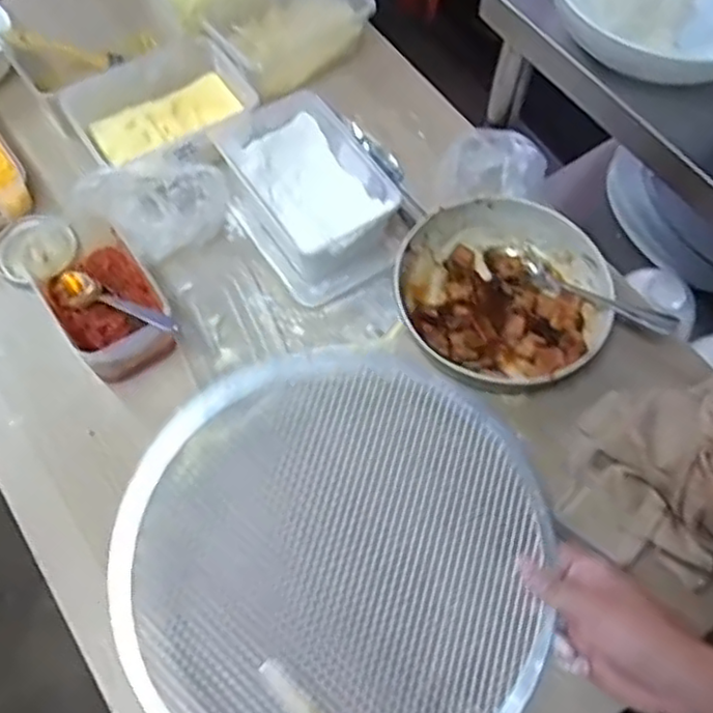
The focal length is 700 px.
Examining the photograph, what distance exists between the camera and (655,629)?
1.441 feet

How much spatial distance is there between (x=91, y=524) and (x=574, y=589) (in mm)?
386

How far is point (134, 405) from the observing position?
634 millimetres

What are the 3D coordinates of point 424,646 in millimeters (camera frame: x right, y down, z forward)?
(47, 199, 483)

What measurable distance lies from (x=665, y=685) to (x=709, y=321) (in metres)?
0.608

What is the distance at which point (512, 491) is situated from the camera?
0.497m

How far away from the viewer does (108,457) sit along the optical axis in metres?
0.614

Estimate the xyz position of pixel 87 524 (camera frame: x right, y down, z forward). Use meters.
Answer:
(-0.225, 0.141, 0.587)

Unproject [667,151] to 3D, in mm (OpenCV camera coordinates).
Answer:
(260, -171, 586)

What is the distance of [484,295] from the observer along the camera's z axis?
68.0 cm

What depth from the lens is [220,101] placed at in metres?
0.756

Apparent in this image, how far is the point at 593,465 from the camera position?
0.605 meters

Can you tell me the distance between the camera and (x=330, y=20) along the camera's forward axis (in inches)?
32.19

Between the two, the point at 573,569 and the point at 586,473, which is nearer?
the point at 573,569

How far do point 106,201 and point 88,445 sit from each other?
23.7 centimetres

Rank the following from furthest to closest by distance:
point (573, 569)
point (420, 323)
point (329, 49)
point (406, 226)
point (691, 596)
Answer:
point (329, 49)
point (406, 226)
point (420, 323)
point (691, 596)
point (573, 569)

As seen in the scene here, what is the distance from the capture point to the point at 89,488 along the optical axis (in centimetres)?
60.1

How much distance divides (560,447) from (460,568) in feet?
0.616

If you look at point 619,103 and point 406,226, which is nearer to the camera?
point 619,103

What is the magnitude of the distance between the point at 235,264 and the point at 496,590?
0.400m

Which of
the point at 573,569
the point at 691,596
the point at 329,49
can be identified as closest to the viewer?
the point at 573,569

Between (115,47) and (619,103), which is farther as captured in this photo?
(115,47)

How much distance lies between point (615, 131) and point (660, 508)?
0.328 metres
